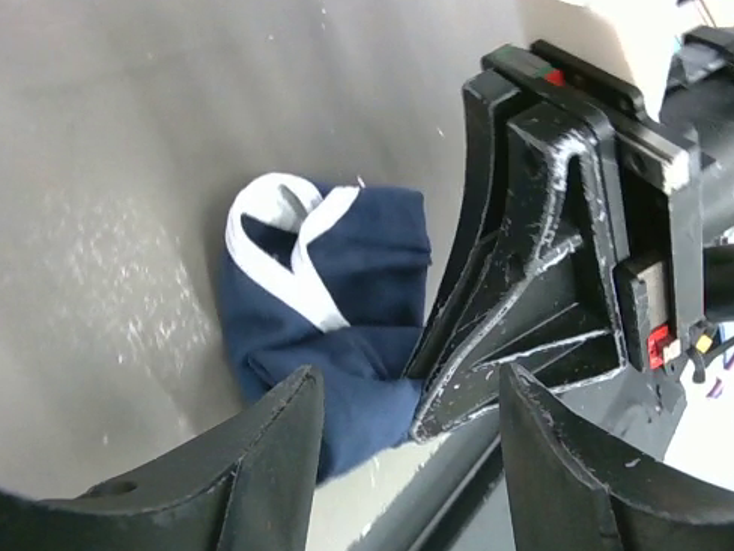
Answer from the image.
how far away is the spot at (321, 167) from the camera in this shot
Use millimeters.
235 millimeters.
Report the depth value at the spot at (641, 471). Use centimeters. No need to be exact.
8 centimeters.
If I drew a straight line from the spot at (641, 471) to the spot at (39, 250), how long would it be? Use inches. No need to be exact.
6 inches.
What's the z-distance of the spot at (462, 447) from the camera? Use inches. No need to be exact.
11 inches.
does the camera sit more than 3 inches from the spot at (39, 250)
Yes.
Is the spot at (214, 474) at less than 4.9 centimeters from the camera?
No.
